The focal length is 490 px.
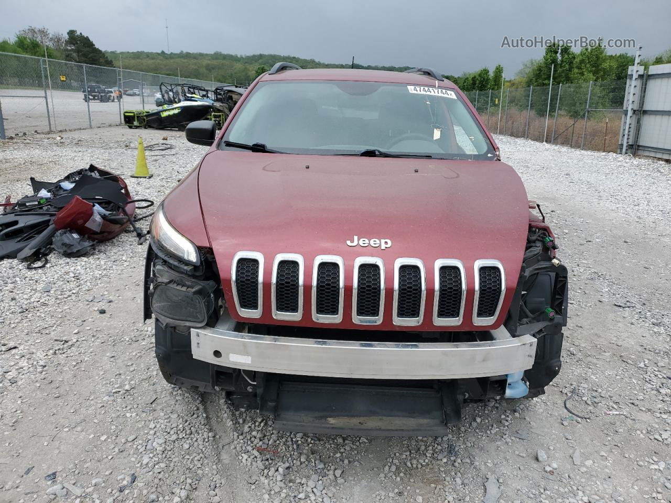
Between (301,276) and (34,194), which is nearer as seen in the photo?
(301,276)

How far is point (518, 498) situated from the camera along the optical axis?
7.59ft

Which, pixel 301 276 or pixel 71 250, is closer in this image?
pixel 301 276

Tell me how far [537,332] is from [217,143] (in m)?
2.33

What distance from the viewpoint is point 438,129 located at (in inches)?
141

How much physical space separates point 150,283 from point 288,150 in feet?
4.21

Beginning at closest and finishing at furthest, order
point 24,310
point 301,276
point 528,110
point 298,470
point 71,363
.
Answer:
point 301,276
point 298,470
point 71,363
point 24,310
point 528,110

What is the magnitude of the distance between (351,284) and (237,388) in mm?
794

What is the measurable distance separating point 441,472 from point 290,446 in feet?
2.59

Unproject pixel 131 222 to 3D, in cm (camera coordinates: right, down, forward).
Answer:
(-241, -34, 580)

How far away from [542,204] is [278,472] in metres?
7.33

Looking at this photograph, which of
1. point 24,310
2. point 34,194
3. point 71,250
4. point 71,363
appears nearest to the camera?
point 71,363

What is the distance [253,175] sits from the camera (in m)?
2.74

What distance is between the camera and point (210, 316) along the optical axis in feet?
7.32

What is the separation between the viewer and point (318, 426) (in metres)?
2.22

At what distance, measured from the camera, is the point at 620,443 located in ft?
8.83

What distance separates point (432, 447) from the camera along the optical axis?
2650 mm

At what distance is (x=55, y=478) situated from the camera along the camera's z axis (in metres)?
2.33

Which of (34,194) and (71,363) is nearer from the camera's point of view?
(71,363)

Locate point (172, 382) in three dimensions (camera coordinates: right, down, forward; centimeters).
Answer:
(-80, 64, 242)

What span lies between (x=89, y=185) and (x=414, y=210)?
192 inches

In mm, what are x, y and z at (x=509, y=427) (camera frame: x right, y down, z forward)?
(1001, 1010, 2818)

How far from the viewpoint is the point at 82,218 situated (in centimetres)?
519
